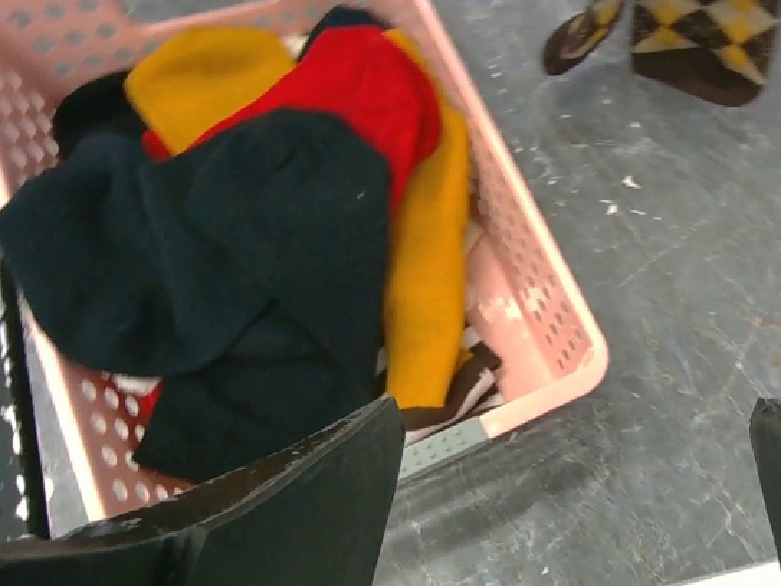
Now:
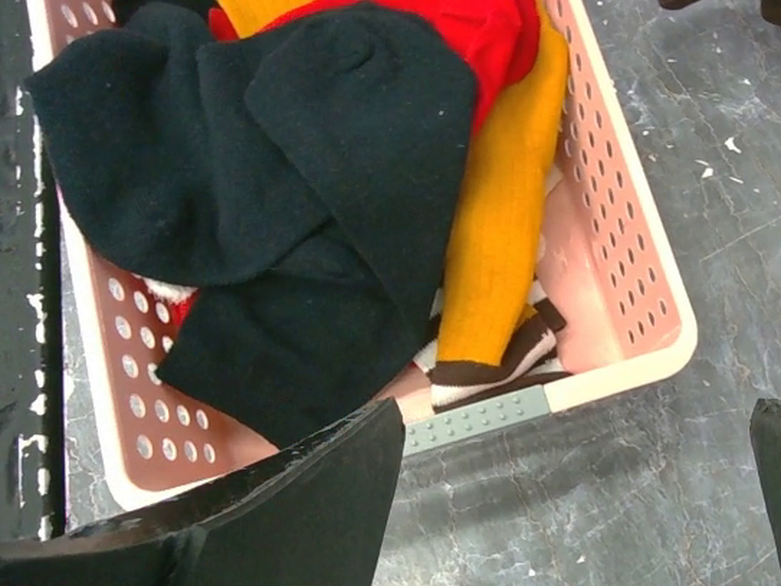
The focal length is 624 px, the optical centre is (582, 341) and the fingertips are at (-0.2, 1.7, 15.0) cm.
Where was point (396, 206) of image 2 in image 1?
[331, 282]
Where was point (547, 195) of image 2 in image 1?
[469, 251]
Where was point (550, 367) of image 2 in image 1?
[492, 402]
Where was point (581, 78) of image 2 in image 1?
[482, 146]
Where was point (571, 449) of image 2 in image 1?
[523, 473]
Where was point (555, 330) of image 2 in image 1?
[492, 368]
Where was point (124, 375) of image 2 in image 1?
[104, 465]
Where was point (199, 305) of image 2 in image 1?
[165, 394]
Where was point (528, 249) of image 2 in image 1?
[456, 301]
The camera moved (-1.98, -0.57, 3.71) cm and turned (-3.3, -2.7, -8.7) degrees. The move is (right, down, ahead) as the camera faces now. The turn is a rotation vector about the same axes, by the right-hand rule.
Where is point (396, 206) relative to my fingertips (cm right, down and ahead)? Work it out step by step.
Match in image 1: (331, 282)
Lens distortion: small
With the camera's turn undone = (331, 282) rotated by (3.3, 2.7, 8.7) degrees = (377, 212)
Shift in x = 377 − 396 = -19 px
Pixels from centre = 377 − 582 = -205 px
Depth = (focal length × move right − pixels from centre × move ahead) / shift = (624 × (-1.98) − (-205) × 3.71) / (-19) = (-1235.52 − (-760.55)) / (-19) = -474.97 / (-19) = 25.0 cm
Right of the camera = (x − centre x) × depth / focal length = (396 − 582) × 25.0 / 624 = -7.5 cm
Down from the camera = (y − centre y) × depth / focal length = (206 − 341) × 25.0 / 624 = -5.4 cm
From the fingertips = (right, down, depth) − fingertips = (-7.5, -5.4, 25.0) − (-0.2, 1.7, 15.0) = (-7.3, -7.1, 10.0) cm
Between the fingers? no
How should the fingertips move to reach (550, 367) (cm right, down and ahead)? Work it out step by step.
Match in image 1: (492, 402)
Lens distortion: small
With the camera's turn undone = (492, 402) rotated by (3.3, 2.7, 8.7) degrees = (517, 354)
Shift in x = 517 − 550 = -33 px
Pixels from centre = 517 − 582 = -65 px
Depth = (focal length × move right − pixels from centre × move ahead) / shift = (624 × (-1.98) − (-65) × 3.71) / (-33) = (-1235.52 − (-241.15)) / (-33) = -994.37 / (-33) = 30.1 cm
Right of the camera = (x − centre x) × depth / focal length = (550 − 582) × 30.1 / 624 = -1.5 cm
Down from the camera = (y − centre y) × depth / focal length = (367 − 341) × 30.1 / 624 = 1.3 cm
From the fingertips = (right, down, depth) − fingertips = (-1.5, 1.3, 30.1) − (-0.2, 1.7, 15.0) = (-1.3, -0.4, 15.1) cm
Between the fingers? no
